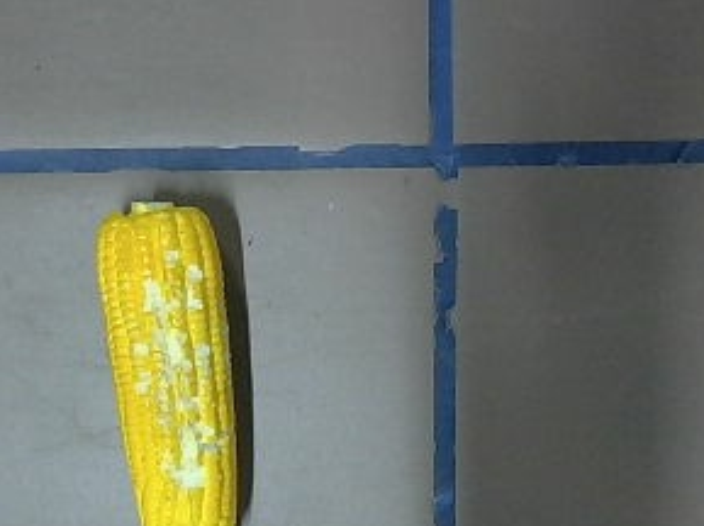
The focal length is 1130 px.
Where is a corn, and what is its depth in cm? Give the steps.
Pixel: (159, 261)
Edges: (120, 415), (231, 404)
Size in pixels = sqrt((231 - 120)**2 + (415 - 404)**2) = 112 px
True size ~ 4.6 cm
Distance = focal length * true size / size in pixels = 1130 * 4.6 / 112 = 46.4 cm
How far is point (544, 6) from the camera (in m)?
0.472
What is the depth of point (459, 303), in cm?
49.7
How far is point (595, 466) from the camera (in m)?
0.510
